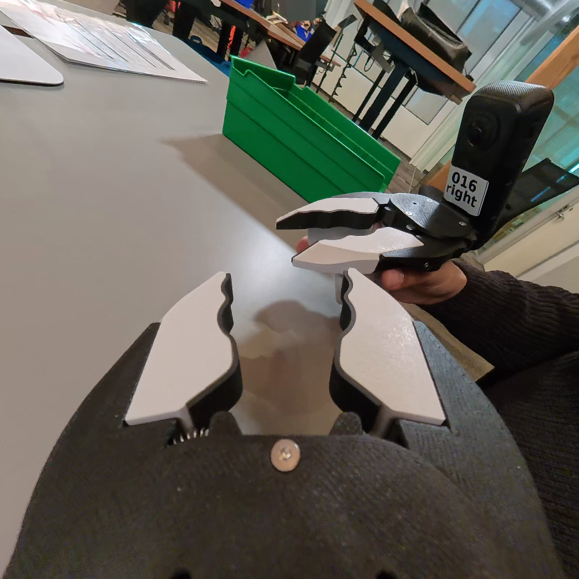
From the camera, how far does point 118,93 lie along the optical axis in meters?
0.343

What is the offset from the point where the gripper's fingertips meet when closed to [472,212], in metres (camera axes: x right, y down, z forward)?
(0.148, -0.052, 0.051)

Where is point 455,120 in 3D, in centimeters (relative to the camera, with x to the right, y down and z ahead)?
(322.5, -328.3, 471.0)

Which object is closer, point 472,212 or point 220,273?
point 220,273

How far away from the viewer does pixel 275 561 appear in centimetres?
3.8

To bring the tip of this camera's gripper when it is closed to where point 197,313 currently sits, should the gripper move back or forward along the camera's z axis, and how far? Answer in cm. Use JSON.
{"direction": "back", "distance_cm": 5.0}

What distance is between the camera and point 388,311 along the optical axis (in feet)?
0.307

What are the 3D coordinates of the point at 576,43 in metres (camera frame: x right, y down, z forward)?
(2.016, -1.726, 1.705)

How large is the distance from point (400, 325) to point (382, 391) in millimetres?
30

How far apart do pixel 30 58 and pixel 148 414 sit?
46.9 centimetres

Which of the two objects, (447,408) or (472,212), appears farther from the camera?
(472,212)

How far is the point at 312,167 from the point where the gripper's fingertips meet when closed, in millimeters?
292

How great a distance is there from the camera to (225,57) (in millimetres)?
2838

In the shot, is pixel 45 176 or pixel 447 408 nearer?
pixel 447 408

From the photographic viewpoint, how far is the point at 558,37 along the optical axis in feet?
12.038

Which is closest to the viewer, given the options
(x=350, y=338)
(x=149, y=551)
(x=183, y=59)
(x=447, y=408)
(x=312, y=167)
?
(x=149, y=551)

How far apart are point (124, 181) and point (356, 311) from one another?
27.1 centimetres

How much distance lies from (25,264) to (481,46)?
7662 mm

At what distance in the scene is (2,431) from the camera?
114 millimetres

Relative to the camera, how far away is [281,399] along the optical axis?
0.185 m

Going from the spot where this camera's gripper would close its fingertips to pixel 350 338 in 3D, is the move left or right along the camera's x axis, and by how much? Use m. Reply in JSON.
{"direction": "right", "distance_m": 0.021}

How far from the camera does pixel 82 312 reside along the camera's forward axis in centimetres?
15.9

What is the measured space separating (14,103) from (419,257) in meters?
0.402

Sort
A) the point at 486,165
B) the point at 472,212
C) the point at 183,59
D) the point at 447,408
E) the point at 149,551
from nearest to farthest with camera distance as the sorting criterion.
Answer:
the point at 149,551 → the point at 447,408 → the point at 486,165 → the point at 472,212 → the point at 183,59

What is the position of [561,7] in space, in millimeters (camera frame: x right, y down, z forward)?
(3595, -3727, 3216)

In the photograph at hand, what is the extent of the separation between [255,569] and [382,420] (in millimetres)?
40

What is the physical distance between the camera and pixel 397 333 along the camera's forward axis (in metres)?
0.084
